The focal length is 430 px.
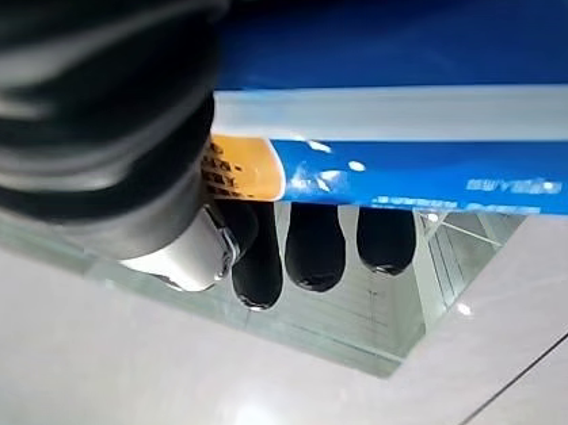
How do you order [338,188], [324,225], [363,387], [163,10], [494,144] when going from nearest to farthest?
1. [163,10]
2. [494,144]
3. [338,188]
4. [324,225]
5. [363,387]

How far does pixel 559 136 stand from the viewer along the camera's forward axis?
2.73 inches

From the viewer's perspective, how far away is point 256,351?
74.4 centimetres

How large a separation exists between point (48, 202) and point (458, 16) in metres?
0.07

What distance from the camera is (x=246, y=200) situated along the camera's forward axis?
0.12 meters

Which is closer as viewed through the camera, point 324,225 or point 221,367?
point 324,225

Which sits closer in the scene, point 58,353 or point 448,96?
point 448,96

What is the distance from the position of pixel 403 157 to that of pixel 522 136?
0.066 feet

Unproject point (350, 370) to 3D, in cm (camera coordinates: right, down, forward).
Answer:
(11.7, 27.8, 73.0)

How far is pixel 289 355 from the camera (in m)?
0.74

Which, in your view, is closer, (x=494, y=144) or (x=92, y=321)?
(x=494, y=144)

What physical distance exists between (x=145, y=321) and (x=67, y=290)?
14.4cm

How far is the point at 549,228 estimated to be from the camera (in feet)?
1.74

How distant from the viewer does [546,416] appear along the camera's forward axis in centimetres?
71.3

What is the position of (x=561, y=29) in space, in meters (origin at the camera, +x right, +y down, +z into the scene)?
(0.040, -0.027, 0.066)

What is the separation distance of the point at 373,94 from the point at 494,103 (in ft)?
0.06

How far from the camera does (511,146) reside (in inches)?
2.89

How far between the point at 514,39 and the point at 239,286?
104mm

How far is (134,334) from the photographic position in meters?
0.77

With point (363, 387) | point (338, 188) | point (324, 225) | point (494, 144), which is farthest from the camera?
point (363, 387)

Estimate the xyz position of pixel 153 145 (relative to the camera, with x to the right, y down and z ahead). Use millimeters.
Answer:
(-19, -10, 63)

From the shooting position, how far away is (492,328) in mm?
625

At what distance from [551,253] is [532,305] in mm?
88
